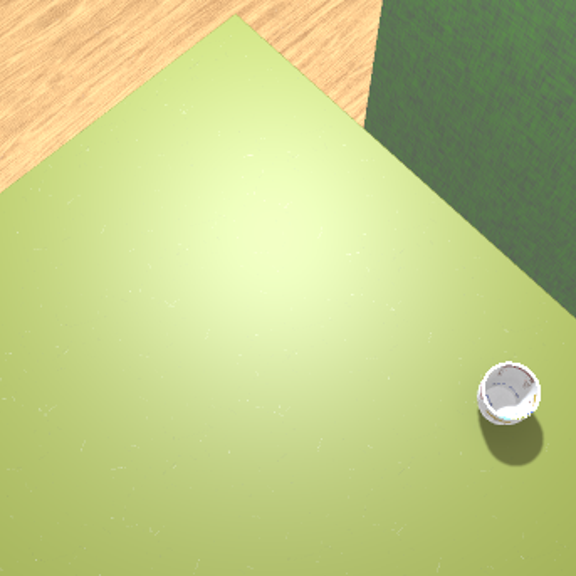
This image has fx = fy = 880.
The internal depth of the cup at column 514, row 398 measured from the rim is 6.6 cm.
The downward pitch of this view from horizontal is 70 deg.
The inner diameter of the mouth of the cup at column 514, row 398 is 6.3 cm.
